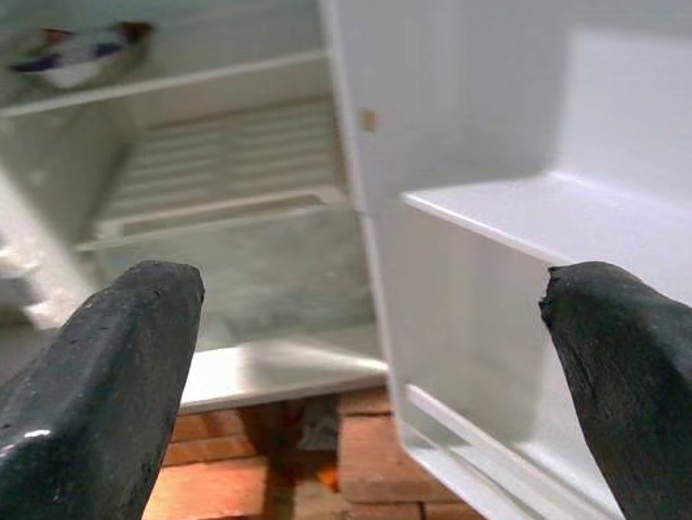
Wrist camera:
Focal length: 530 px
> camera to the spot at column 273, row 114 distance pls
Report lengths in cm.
about 78 cm
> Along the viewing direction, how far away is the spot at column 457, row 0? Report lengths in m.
about 0.29 m
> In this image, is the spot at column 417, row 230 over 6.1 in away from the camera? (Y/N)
Y
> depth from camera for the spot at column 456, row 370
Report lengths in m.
about 0.48 m
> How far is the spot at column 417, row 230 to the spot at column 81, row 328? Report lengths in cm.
about 32 cm
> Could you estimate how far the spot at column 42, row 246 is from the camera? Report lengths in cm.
about 56 cm
